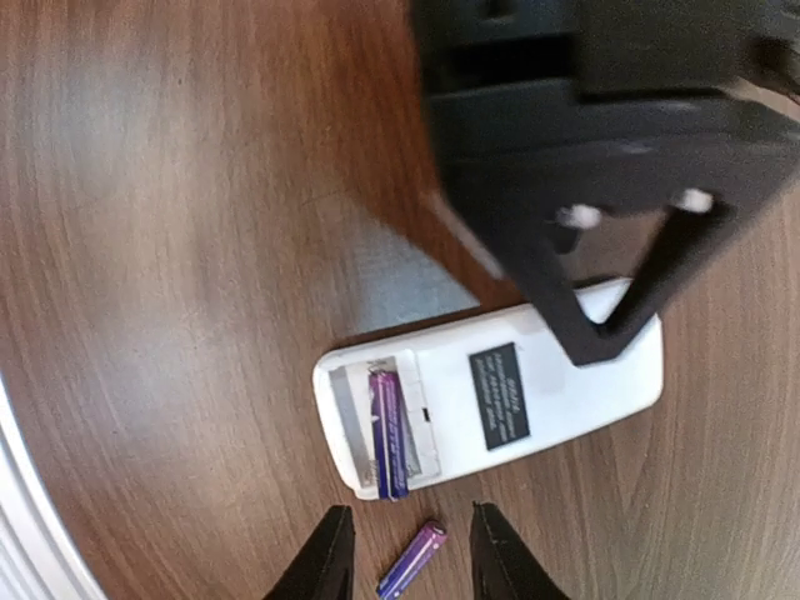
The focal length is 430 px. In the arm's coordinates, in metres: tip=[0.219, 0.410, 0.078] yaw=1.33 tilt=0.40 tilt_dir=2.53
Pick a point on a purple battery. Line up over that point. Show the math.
Purple battery: pixel (384, 381)
Going straight down, the gripper lands at: (395, 463)
Gap right in the image: about -0.002 m
Gap up in the image: about 0.026 m
Image right, in the arm's axes = (cos(yaw), sin(yaw)) = (cos(1.33), sin(1.33)) = (0.238, 0.971)
Image up, in the arm's axes = (-sin(yaw), cos(yaw)) = (-0.971, 0.238)
Move = gap right * image right + gap up * image up = -0.002 * (0.238, 0.971) + 0.026 * (-0.971, 0.238) = (-0.026, 0.004) m
Target = tip + move = (0.219, 0.410) + (-0.026, 0.004) = (0.193, 0.414) m
Length of the move = sqrt((-0.026)^2 + 0.004^2) = 0.026 m
Lined up before moving (within 0.02 m)? 0.026 >= 0.02, so no
